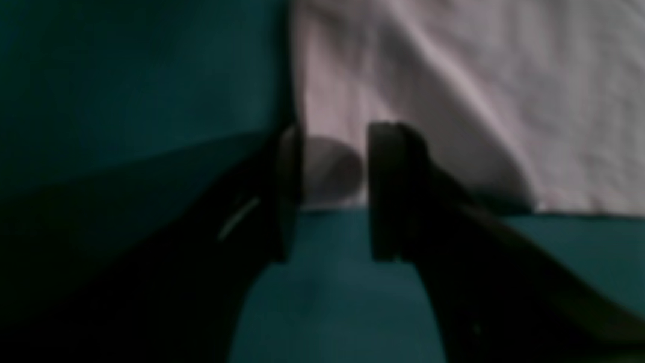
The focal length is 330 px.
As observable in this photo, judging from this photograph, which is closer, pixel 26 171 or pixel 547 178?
pixel 26 171

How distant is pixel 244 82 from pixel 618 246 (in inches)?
9.41

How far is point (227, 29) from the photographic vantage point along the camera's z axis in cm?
10.3

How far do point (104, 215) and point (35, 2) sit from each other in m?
0.058

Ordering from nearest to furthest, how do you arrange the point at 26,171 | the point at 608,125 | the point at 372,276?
the point at 26,171 < the point at 372,276 < the point at 608,125

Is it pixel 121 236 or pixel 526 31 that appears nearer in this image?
pixel 121 236

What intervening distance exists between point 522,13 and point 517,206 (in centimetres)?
9.1

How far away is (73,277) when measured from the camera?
97mm

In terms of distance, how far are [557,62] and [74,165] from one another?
20.3cm

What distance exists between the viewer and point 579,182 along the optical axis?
170 millimetres

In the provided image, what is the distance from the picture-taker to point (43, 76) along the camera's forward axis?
0.089m

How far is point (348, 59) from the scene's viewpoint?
4.62 inches

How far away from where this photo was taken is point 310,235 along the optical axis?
0.394 feet

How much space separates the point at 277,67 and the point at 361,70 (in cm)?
3.1

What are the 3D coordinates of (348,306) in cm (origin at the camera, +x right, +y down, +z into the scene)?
(1.0, 4.9, 12.9)

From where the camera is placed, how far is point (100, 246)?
0.098 meters

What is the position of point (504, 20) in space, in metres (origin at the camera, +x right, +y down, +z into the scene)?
(0.082, -0.073, 0.140)

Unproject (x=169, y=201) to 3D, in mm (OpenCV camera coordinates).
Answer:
(-46, 6, 103)

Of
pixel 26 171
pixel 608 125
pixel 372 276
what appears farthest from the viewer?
pixel 608 125

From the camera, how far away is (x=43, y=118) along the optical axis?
9.0cm

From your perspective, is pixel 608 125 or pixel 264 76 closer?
pixel 264 76

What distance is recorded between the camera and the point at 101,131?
95mm

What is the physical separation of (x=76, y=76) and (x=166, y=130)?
26 mm
